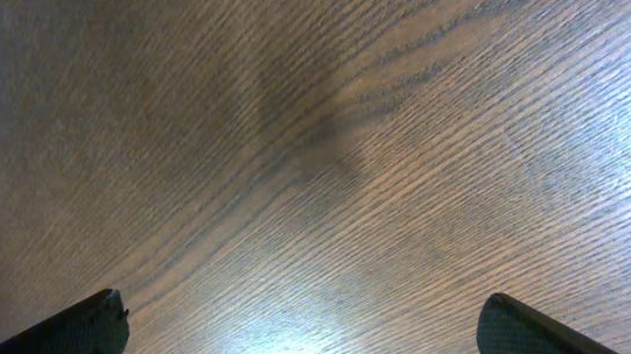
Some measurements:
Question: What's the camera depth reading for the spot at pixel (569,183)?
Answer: I'd say 133 millimeters.

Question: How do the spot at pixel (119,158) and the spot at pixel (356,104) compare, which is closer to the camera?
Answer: The spot at pixel (356,104) is the nearer one.

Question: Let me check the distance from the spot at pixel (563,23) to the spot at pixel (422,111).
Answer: 48 millimeters or so.

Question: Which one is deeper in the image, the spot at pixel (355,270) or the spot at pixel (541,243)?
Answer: The spot at pixel (355,270) sits farther back.

